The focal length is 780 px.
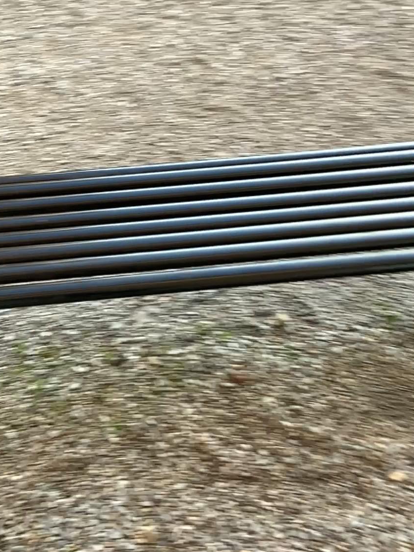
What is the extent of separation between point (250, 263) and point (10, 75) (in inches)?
91.8

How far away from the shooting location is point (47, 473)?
1.86 m

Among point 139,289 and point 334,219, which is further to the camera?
point 334,219

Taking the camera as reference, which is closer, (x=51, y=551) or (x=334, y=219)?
(x=51, y=551)

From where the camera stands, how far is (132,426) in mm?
1969

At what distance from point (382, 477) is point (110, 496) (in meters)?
0.62

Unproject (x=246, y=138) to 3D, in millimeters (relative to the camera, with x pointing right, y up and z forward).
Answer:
(159, 548, 3086)

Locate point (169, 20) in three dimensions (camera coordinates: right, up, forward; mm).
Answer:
(-202, 1370, 4083)

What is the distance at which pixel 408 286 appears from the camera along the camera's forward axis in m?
2.40

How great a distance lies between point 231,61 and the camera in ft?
12.0

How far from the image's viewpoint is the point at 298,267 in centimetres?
171

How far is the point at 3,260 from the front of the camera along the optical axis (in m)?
1.73

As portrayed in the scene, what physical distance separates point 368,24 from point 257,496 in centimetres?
293

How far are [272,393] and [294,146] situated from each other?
1.31m

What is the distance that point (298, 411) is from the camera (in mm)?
1998

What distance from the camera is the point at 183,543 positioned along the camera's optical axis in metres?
1.71

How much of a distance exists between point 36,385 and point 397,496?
0.94 m

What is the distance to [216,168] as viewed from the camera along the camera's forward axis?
208 centimetres

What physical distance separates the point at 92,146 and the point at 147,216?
51.3 inches

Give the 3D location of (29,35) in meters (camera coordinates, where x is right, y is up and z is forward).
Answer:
(-0.94, 1.26, 3.98)
